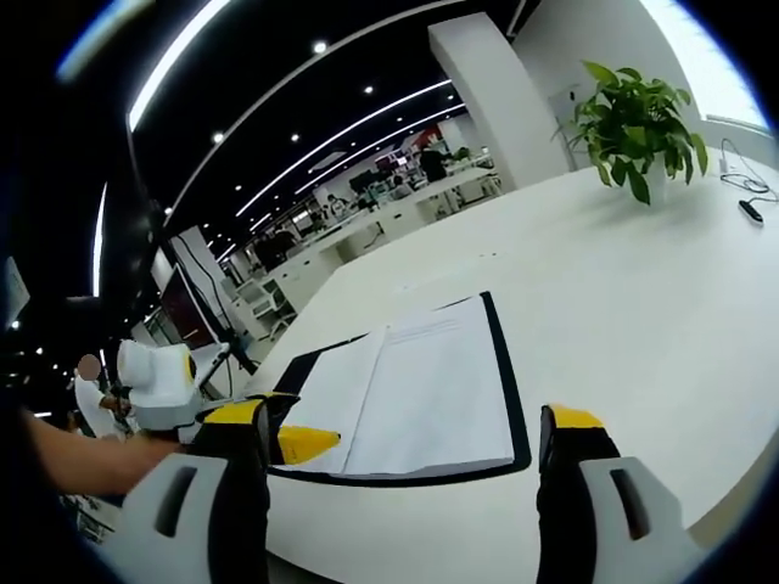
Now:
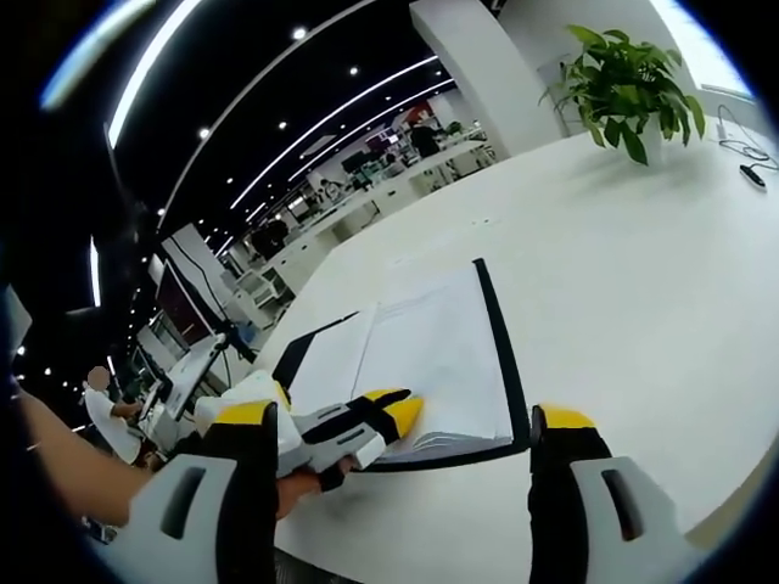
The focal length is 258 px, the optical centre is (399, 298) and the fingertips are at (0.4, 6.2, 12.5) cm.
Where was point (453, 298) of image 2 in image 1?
[460, 329]
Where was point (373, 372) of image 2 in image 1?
[381, 395]
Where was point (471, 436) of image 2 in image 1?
[473, 456]
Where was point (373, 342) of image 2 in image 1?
[381, 365]
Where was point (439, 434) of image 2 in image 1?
[442, 454]
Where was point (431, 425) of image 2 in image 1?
[434, 445]
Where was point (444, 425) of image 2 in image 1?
[448, 446]
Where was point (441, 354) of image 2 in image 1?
[447, 382]
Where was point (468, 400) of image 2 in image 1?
[471, 425]
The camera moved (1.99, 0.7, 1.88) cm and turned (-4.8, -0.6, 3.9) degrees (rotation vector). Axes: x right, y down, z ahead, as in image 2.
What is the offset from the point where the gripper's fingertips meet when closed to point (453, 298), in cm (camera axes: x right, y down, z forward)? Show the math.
Same point in image 1: (460, 329)
Lens distortion: too large to triangulate
Depth by eye ~ 35.9 cm
Right of the camera = (x - centre x) * depth / focal length = (453 - 399) * 35.9 / 258 = 7.5 cm
Down from the camera = (y - centre y) * depth / focal length = (298 - 298) * 35.9 / 258 = 0.0 cm
From the fingertips = (right, down, depth) - fingertips = (7.5, 0.0, 35.9) - (0.4, 6.2, 12.5) = (7.1, -6.2, 23.4) cm
Would the fingertips close on that exact spot? no
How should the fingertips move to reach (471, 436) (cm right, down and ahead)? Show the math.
Same point in image 1: (473, 456)
Lens distortion: too large to triangulate
Depth by eye ~ 18.5 cm
Right of the camera ~ 6.0 cm
Down from the camera ~ 11.3 cm
From the fingertips = (right, down, depth) - fingertips = (6.0, 11.3, 18.5) - (0.4, 6.2, 12.5) = (5.6, 5.1, 6.0) cm
Would the fingertips close on that exact spot? no
